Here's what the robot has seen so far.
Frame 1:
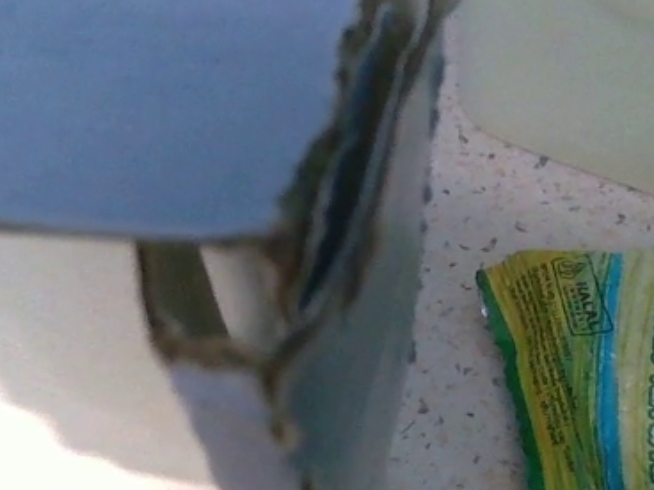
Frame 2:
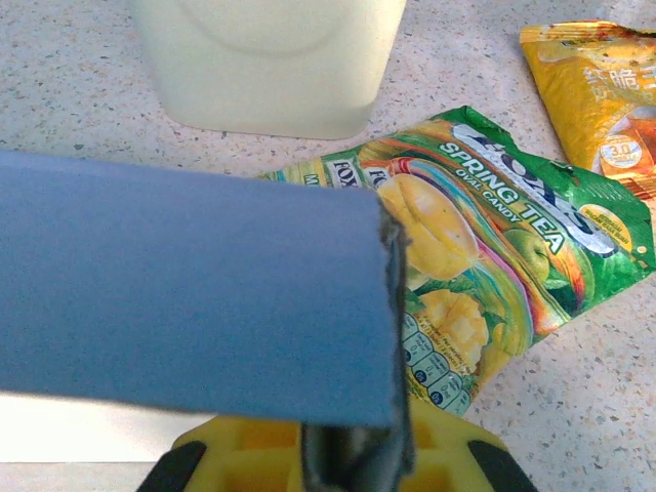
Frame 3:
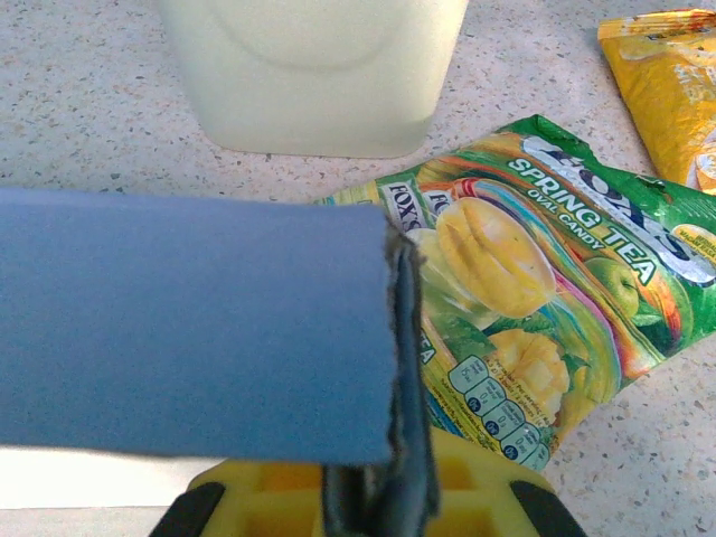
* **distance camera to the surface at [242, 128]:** 8.0 in
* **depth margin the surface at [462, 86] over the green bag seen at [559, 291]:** 4.1 in
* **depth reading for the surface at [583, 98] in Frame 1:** 7.3 in
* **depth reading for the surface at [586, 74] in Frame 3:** 10.4 in
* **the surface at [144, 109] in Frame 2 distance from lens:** 8.6 in
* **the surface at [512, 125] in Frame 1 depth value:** 8.2 in
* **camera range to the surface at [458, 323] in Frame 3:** 5.8 in
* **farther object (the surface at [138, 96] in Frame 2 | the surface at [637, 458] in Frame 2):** The surface at [138, 96] in Frame 2
